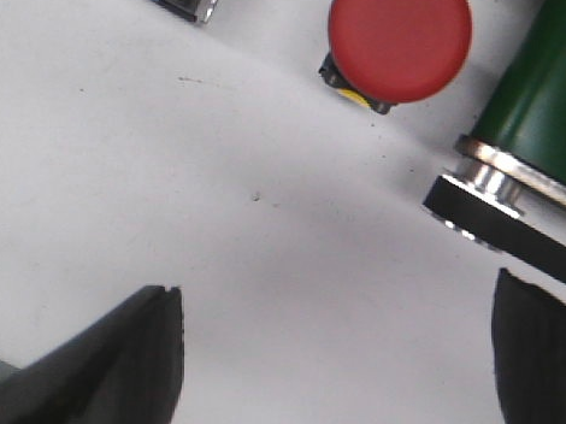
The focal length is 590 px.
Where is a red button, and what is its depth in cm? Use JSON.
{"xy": [401, 19], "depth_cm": 15.4}
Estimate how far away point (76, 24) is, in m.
0.223
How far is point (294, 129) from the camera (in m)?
0.231
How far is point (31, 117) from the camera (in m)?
0.226
